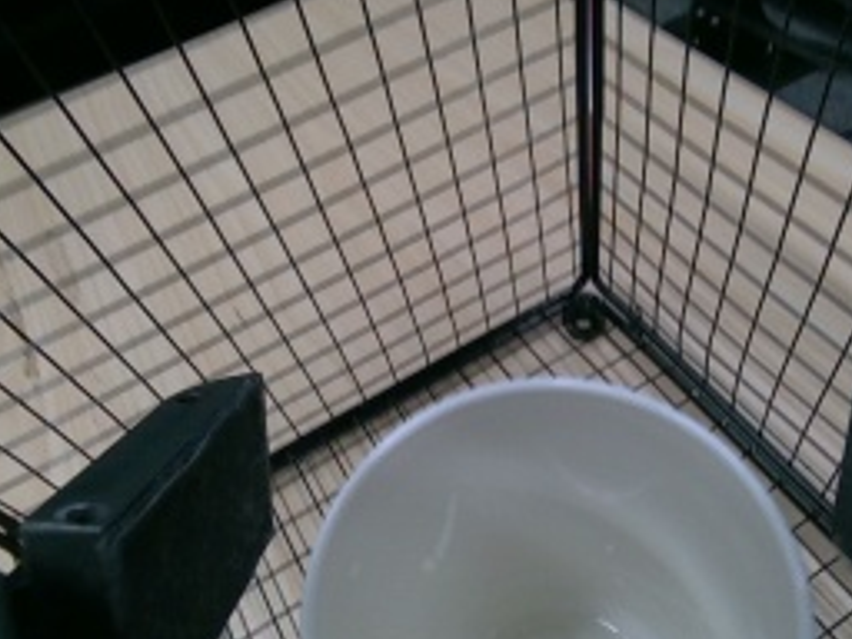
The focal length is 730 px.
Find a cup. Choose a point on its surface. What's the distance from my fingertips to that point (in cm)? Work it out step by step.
Where the fingertips would meet: pixel (538, 401), depth ≈ 11.2 cm
Cup: pixel (560, 574), depth ≈ 16.3 cm
Ahead = object depth - fingertip depth = 16.3 - 11.2 = 5.1 cm
Right of the fingertips ≈ 0.9 cm
Down from the fingertips ≈ 4.2 cm
Distance = √(ahead² + right² + down²) = √(5.1² + 0.9² + 4.2²) = 6.7 cm
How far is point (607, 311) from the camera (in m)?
0.261
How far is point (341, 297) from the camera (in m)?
0.290
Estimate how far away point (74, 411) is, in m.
0.274
